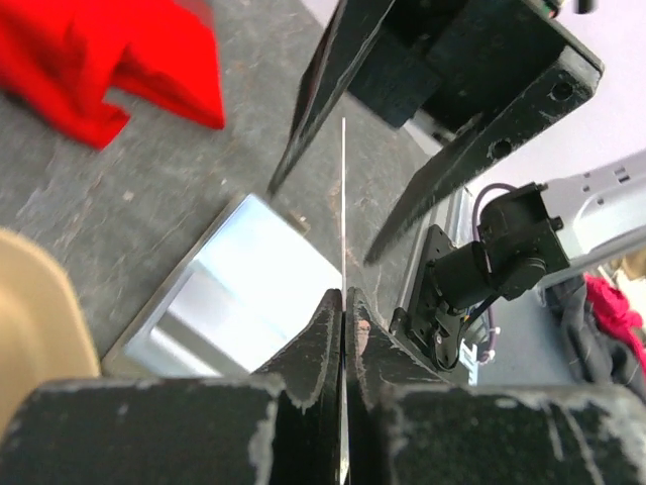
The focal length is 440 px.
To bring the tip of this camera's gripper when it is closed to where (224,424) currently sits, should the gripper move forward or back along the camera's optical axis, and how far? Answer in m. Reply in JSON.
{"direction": "back", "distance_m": 0.117}

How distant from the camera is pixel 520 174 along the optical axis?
697 mm

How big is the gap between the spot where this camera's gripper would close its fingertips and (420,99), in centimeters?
12.3

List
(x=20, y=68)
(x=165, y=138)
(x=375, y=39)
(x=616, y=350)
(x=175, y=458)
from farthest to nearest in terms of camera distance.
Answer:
(x=616, y=350) → (x=165, y=138) → (x=20, y=68) → (x=375, y=39) → (x=175, y=458)

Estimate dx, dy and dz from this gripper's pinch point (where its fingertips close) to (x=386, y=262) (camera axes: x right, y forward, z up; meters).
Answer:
(0.058, 0.298, -0.001)

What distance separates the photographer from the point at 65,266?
0.756 feet

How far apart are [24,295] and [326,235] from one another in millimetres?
244

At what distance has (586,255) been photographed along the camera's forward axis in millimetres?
407

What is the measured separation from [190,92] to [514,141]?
0.798 ft

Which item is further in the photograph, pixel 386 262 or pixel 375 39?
pixel 386 262

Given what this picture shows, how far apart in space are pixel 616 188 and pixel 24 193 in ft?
1.380

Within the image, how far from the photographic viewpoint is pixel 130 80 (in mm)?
309

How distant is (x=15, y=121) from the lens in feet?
0.816

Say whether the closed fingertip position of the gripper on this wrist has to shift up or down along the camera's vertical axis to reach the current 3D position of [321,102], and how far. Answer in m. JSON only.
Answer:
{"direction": "up", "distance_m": 0.079}

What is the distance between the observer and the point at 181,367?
0.755ft

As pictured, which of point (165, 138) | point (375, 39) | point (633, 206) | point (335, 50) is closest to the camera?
point (335, 50)

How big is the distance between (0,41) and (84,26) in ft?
0.127

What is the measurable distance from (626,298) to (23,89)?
879mm

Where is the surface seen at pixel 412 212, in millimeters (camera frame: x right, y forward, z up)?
(42, 200, 14)

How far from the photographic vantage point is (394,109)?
0.763 feet

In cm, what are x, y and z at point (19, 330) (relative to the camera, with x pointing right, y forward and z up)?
(-13.2, 19.8, -3.9)

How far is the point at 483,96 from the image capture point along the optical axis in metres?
0.200

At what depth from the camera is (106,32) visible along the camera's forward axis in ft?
0.798

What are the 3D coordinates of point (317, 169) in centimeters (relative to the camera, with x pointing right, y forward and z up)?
(-0.5, 44.1, 7.4)

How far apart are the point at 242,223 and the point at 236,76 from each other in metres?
0.191

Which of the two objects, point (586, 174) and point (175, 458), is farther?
point (586, 174)

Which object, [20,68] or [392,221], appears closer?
[392,221]
